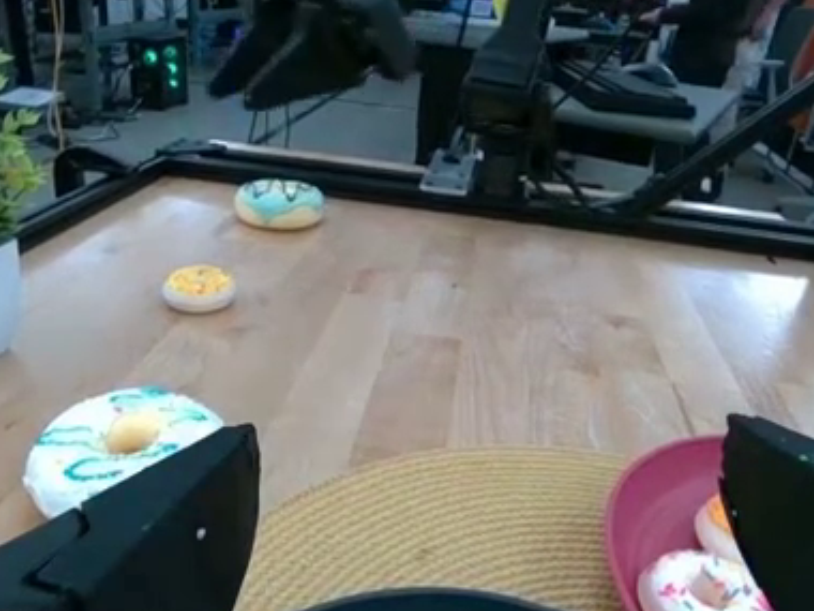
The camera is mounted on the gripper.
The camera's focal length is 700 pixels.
- fingertip plane to the pink plate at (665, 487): 7.7 in.
- L/R of the pink plate w.r.t. gripper: Right.
